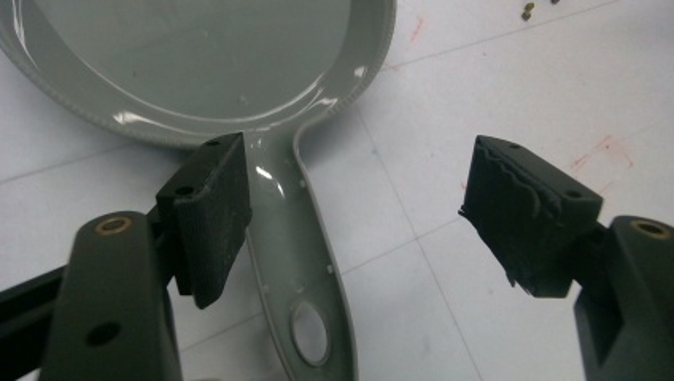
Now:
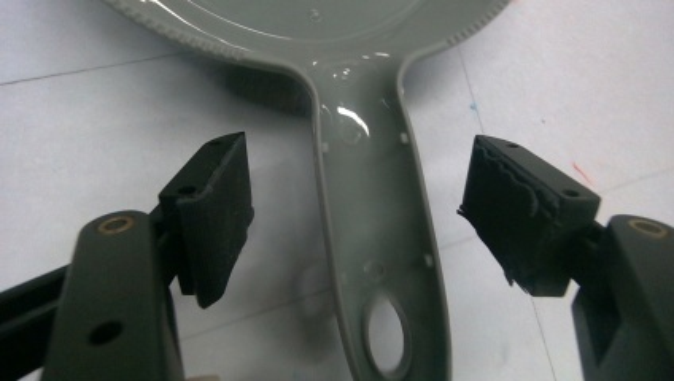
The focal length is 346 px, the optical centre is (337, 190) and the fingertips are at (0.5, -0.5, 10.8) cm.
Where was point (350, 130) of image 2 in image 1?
[268, 182]
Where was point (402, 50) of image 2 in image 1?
[301, 118]
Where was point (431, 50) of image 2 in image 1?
[323, 115]
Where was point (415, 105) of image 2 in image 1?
[326, 156]
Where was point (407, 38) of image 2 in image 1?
[309, 108]
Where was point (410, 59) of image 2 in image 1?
[304, 126]
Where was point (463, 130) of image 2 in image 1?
[369, 170]
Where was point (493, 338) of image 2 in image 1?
[415, 332]
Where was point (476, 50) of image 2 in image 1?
[371, 109]
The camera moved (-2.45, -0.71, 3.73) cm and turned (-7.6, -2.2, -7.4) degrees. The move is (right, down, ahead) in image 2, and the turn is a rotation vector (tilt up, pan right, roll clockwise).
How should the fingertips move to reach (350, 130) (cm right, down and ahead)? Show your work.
In image 1: (268, 182)
Lens distortion: small
Without the rotation = (268, 182) rotated by (7.6, 2.2, 7.4) degrees = (285, 128)
Parallax in x = 285 - 350 = -65 px
Pixels from centre = 285 - 337 = -52 px
Depth = (focal length * move right - pixels from centre * move ahead) / parallax = (346 * (-2.45) - (-52) * 3.73) / (-65) = (-847.7 - (-193.96)) / (-65) = -653.74 / (-65) = 10.1 cm
Right of the camera = (x - centre x) * depth / focal length = (350 - 337) * 10.1 / 346 = 0.4 cm
Down from the camera = (y - centre y) * depth / focal length = (130 - 190) * 10.1 / 346 = -1.8 cm
Offset = (right, down, depth) - fingertips = (0.4, -1.8, 10.1) - (0.5, -0.5, 10.8) = (-0.1, -1.3, -0.7) cm
Would the fingertips close on that exact spot? maybe
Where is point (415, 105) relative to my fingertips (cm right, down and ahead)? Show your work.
In image 1: (326, 156)
Lens distortion: small
Without the rotation = (326, 156) rotated by (7.6, 2.2, 7.4) degrees = (347, 109)
Parallax in x = 347 - 415 = -68 px
Pixels from centre = 347 - 337 = 10 px
Depth = (focal length * move right - pixels from centre * move ahead) / parallax = (346 * (-2.45) - 10 * 3.73) / (-68) = (-847.7 - 37.3) / (-68) = -885 / (-68) = 13.0 cm
Right of the camera = (x - centre x) * depth / focal length = (415 - 337) * 13.0 / 346 = 2.9 cm
Down from the camera = (y - centre y) * depth / focal length = (105 - 190) * 13.0 / 346 = -3.2 cm
Offset = (right, down, depth) - fingertips = (2.9, -3.2, 13.0) - (0.5, -0.5, 10.8) = (2.4, -2.7, 2.2) cm
Would the fingertips close on that exact spot? no
